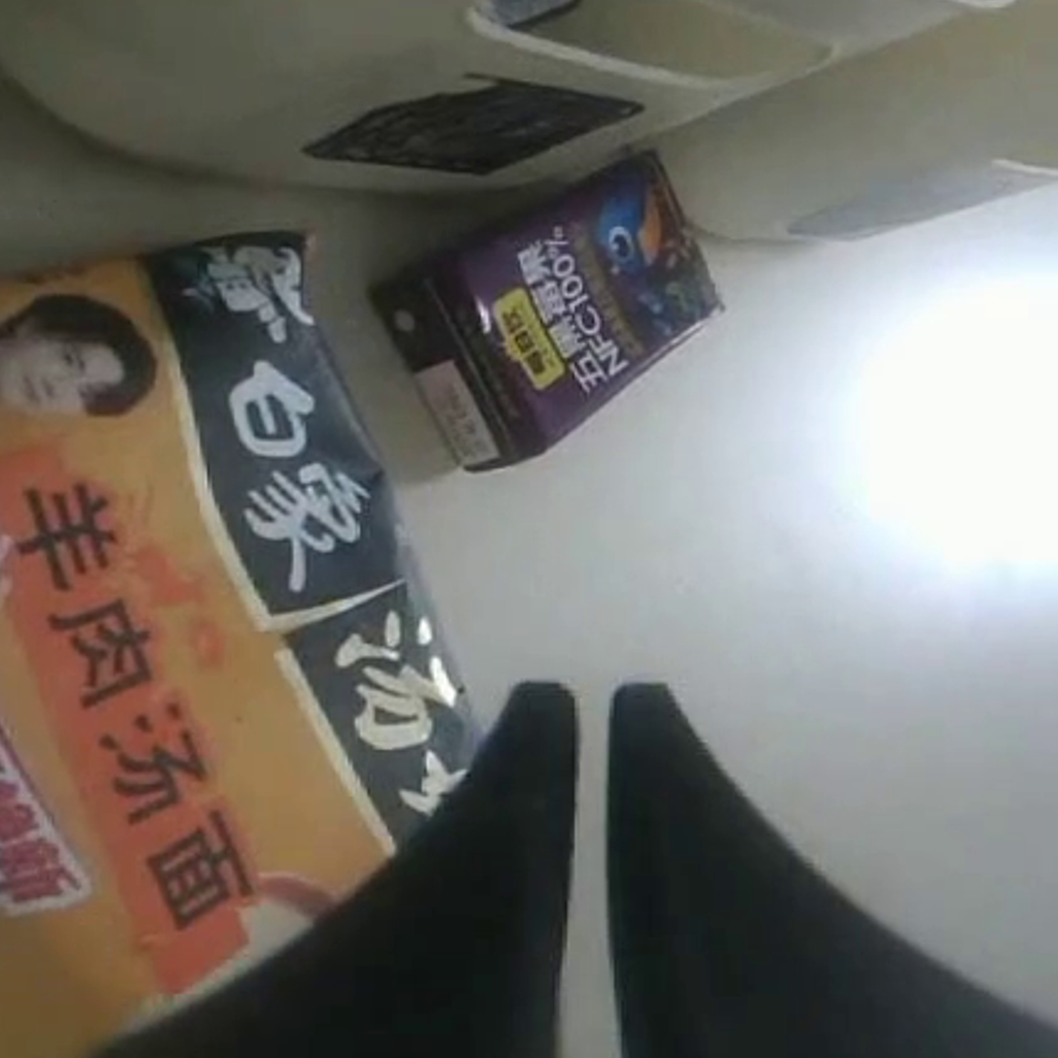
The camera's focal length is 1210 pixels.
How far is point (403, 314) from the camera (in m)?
0.29
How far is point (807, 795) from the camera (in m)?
0.38
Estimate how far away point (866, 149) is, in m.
0.32
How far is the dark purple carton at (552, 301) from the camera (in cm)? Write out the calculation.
Real size ≈ 4.9 cm
Edge pixels: (511, 220), (605, 402)
Apparent size = √((605 - 511)² + (402 - 220)²) = 205 px
Distance from the camera = focal length × real size / apparent size = 1210 × 4.9 / 205 = 28.9 cm
